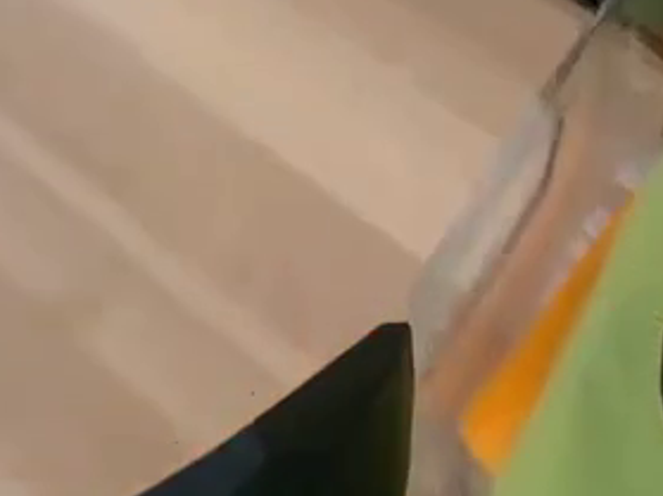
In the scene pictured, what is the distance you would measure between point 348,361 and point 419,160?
6.63 inches

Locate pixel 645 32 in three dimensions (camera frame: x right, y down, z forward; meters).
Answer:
(0.099, -0.069, 0.229)

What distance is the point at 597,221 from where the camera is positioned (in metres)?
0.231

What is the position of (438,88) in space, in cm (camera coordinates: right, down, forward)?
(3.6, -5.3, 25.2)

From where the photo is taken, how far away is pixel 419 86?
0.255 metres

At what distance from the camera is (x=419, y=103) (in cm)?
25.4

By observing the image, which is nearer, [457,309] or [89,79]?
[457,309]

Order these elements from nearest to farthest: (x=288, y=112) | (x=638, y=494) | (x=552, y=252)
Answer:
(x=638, y=494)
(x=552, y=252)
(x=288, y=112)

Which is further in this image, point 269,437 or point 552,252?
point 552,252

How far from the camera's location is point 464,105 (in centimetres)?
24.9

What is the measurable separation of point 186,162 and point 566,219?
5.21 inches

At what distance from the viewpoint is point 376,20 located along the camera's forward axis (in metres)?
0.262

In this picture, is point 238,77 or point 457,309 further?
point 238,77

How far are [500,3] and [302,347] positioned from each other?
0.130 m

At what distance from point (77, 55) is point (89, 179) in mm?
46

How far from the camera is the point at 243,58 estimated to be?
277 millimetres

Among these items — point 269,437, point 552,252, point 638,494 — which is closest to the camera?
point 269,437

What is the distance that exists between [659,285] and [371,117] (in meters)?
0.125

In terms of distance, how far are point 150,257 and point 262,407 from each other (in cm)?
6.5

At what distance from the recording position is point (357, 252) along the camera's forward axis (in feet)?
0.843

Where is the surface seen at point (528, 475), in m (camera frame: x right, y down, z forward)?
(0.048, 0.056, 0.185)

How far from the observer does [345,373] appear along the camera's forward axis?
0.088m

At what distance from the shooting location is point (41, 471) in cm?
28.8
